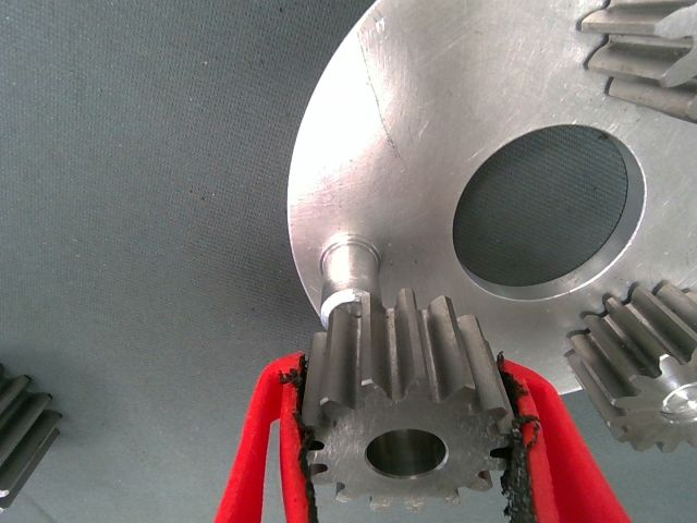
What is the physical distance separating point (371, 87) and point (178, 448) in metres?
0.157

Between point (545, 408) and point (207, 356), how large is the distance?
0.111 metres

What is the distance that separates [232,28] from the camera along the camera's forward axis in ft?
0.323

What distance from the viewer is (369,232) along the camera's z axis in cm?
11.6

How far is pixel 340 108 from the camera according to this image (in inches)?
3.92

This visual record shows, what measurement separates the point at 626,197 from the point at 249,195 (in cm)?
10.7

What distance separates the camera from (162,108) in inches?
4.20

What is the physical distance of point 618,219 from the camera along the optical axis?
125 mm

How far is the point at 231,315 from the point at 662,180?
0.429 feet

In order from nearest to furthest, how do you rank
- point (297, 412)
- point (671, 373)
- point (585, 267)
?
1. point (297, 412)
2. point (671, 373)
3. point (585, 267)

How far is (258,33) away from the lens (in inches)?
3.91

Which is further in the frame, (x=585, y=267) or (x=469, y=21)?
(x=585, y=267)

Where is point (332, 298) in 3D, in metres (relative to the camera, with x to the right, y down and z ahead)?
(-0.006, 0.007, 0.102)

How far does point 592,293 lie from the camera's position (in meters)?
0.129

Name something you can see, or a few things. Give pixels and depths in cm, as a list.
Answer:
- smaller gear [405,421]: 7.5 cm
- short metal peg [346,272]: 10.7 cm

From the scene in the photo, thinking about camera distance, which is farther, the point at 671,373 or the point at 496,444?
the point at 671,373

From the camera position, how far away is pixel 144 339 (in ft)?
0.469

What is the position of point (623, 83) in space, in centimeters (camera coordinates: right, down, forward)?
(6.0, -4.1, 9.5)
